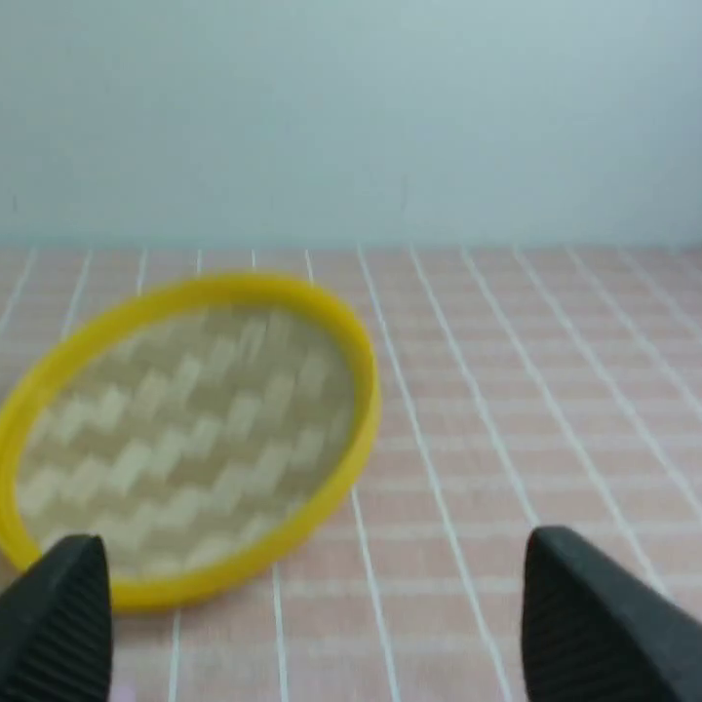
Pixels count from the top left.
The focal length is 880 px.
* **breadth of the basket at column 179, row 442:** 21.5 cm
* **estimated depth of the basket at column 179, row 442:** 49.6 cm
